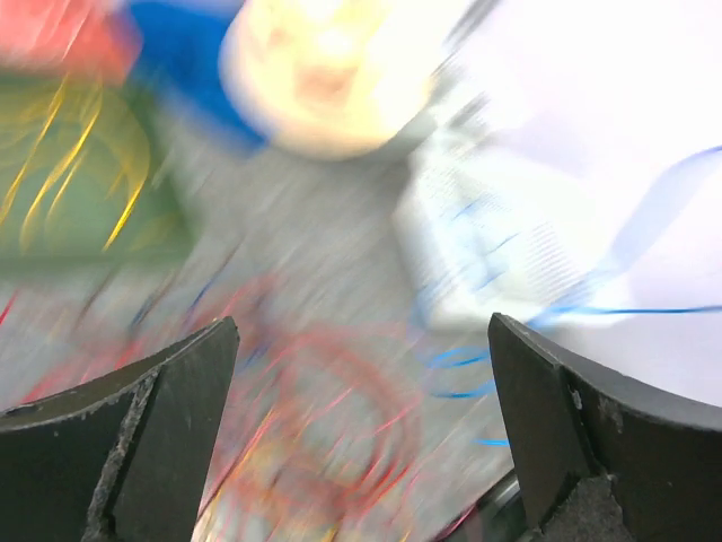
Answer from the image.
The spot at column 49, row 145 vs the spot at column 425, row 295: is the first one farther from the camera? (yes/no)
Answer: no
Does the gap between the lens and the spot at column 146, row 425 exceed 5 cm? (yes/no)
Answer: yes
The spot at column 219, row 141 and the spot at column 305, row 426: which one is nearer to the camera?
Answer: spot at column 305, row 426
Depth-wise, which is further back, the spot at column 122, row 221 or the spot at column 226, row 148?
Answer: spot at column 226, row 148
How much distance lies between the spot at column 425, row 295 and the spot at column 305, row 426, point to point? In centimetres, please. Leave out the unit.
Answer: 23.9
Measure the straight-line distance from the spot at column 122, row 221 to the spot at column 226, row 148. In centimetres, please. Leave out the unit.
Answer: 17.8
